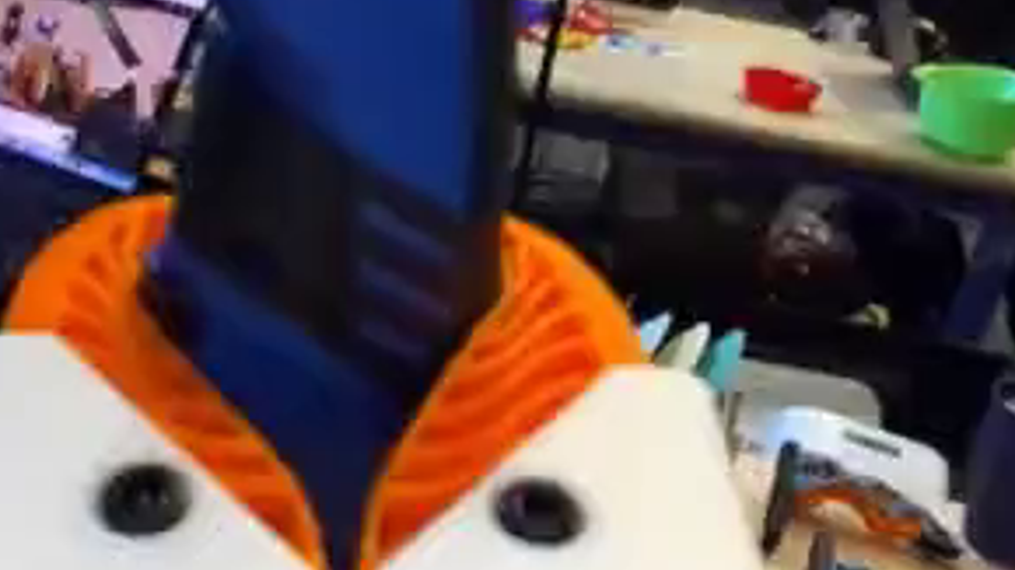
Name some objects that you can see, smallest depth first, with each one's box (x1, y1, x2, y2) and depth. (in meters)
1. orange black tool: [763, 441, 962, 563], 0.867 m
2. red bowl: [742, 66, 822, 112], 2.434 m

